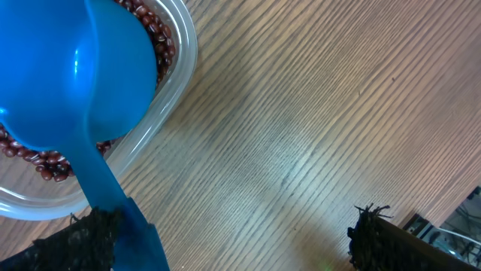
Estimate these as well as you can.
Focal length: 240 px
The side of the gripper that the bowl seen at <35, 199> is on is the left.
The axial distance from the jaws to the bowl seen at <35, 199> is 0.044 meters.
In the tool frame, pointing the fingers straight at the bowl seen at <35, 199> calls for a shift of 0.123 meters left and 0.025 meters down.
